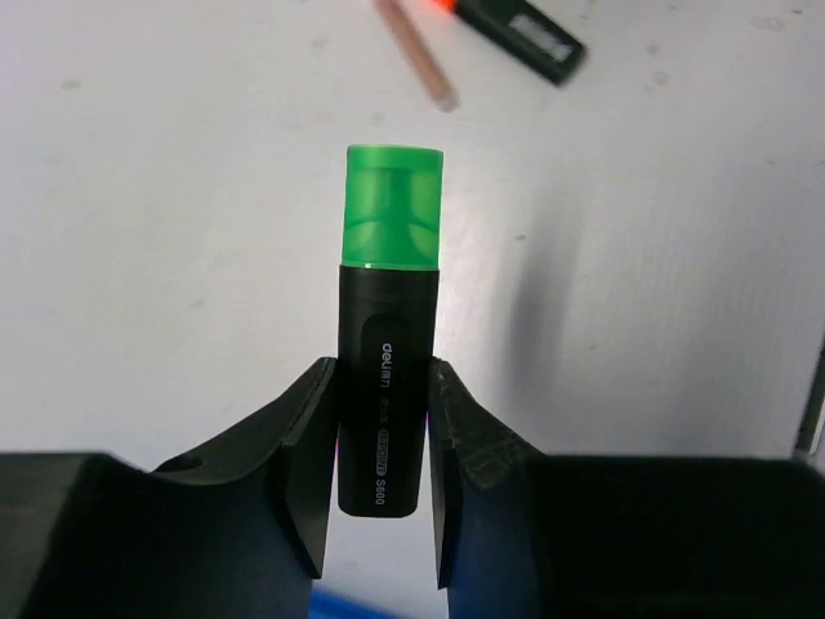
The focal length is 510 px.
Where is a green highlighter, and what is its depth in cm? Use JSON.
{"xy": [388, 284], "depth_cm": 13.3}
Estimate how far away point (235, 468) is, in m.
0.07
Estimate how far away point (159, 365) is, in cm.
33.8
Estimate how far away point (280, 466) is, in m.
0.08
